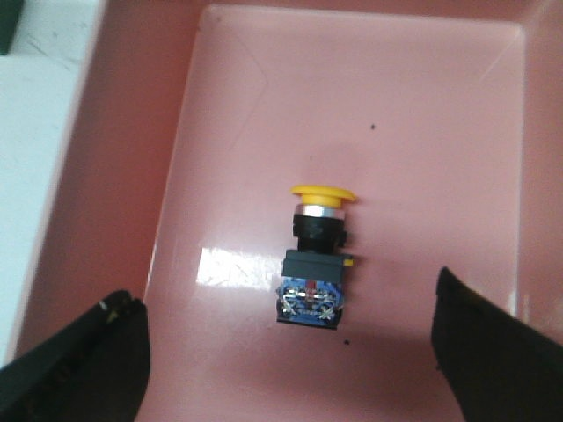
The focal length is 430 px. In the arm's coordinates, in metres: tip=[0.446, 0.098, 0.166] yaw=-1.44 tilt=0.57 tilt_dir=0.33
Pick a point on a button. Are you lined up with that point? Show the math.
Button: pixel (317, 265)
Spot straight below the gripper: (316, 303)
Offset right in the picture ≈ 0.001 m
Offset up in the picture ≈ 0.019 m
Picture right, in the arm's axes = (cos(yaw), sin(yaw)) = (cos(-1.44), sin(-1.44)) = (0.130, -0.991)
Picture up, in the arm's axes = (-sin(yaw), cos(yaw)) = (0.991, 0.130)
Move = offset right × picture right + offset up × picture up = 0.001 × (0.130, -0.991) + 0.019 × (0.991, 0.130) = (0.019, 0.001) m
Target = tip + move = (0.446, 0.098) + (0.019, 0.001) = (0.465, 0.099) m
Length of the move = √(0.019² + 0.001²) = 0.019 m
Lined up (within 0.02 m)? 0.019 < 0.02, so yes
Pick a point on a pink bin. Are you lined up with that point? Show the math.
Pink bin: pixel (396, 115)
Spot straight below the gripper: (316, 303)
Offset right in the picture ≈ 0.053 m
Offset up in the picture ≈ 0.111 m
Picture right, in the arm's axes = (cos(yaw), sin(yaw)) = (cos(-1.44), sin(-1.44)) = (0.130, -0.991)
Picture up, in the arm's axes = (-sin(yaw), cos(yaw)) = (0.991, 0.130)
Move = offset right × picture right + offset up × picture up = 0.053 × (0.130, -0.991) + 0.111 × (0.991, 0.130) = (0.117, -0.038) m
Target = tip + move = (0.446, 0.098) + (0.117, -0.038) = (0.563, 0.060) m
Length of the move = √(0.117² + (-0.038)²) = 0.123 m
Lined up (within 0.02 m)? 0.123 ≥ 0.02, so no
